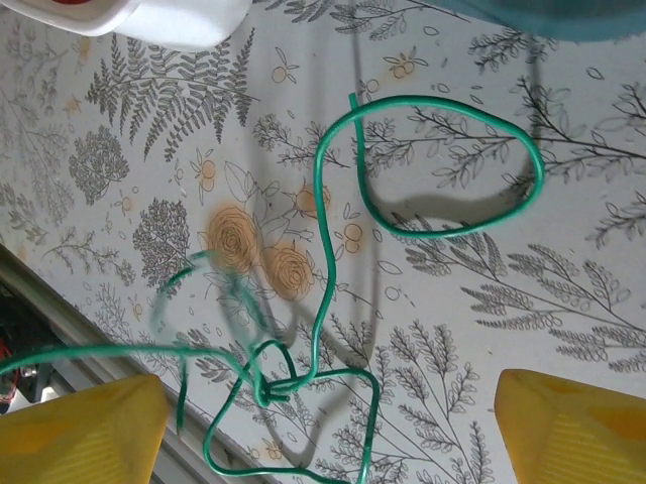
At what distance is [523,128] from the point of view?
0.462 feet

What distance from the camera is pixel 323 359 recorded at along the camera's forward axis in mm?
192

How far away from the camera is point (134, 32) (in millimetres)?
172

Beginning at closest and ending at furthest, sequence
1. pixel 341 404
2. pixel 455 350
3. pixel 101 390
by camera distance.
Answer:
pixel 101 390 → pixel 455 350 → pixel 341 404

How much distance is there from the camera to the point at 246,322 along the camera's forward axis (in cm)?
21.6

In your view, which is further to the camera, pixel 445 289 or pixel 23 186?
pixel 23 186

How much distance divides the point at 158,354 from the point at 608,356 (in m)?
0.24

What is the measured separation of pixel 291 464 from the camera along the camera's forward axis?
20.7 centimetres

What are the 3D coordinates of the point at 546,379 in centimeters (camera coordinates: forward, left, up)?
(8.3, -4.7, -2.9)

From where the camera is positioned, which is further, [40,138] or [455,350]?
[40,138]

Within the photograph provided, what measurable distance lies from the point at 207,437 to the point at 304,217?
0.490ft

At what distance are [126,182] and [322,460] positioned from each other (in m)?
0.21

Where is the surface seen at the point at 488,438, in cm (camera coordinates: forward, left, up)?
(15.5, -6.4, -7.8)

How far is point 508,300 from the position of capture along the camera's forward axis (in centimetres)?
14.8

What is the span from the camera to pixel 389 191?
169 mm

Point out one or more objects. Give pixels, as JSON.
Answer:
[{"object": "green cable", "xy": [267, 387]}]

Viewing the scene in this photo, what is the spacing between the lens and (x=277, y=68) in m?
0.19

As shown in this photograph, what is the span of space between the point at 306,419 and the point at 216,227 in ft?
0.37
